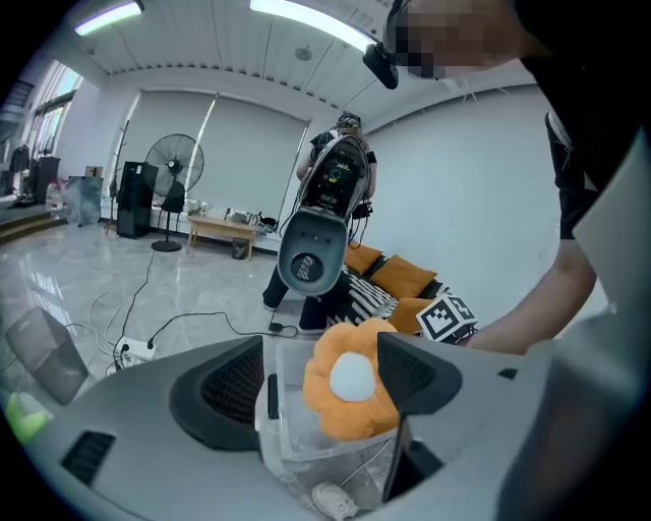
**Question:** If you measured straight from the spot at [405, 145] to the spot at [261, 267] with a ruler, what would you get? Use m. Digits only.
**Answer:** 2.57

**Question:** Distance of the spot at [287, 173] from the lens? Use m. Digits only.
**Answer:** 2.43

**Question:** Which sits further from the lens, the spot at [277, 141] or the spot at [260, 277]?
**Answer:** spot at [277, 141]

